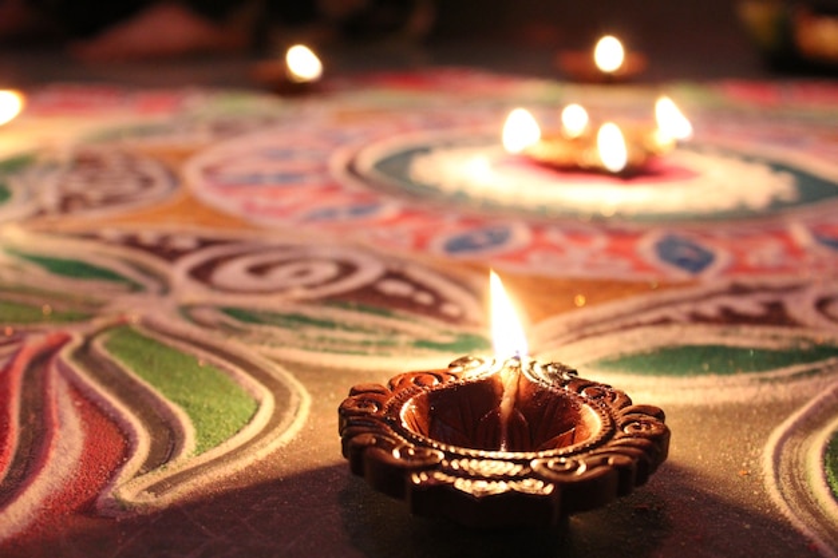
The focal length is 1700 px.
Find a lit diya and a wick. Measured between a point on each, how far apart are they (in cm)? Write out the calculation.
Lit diya: at (499, 436), depth ~ 45.4 cm
Wick: at (509, 396), depth ~ 45.4 cm
Gap in the image plane ~ 1.1 cm
Depth gap = 45.4 - 45.4 = 0.0 cm
Straight-line distance = sqrt(gap in the image plane**2 + depth gap**2) = sqrt(1.1**2 + 0.0**2) = 1.1 cm
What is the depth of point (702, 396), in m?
0.531
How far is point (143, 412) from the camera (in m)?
0.511
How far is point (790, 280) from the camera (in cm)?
66.0
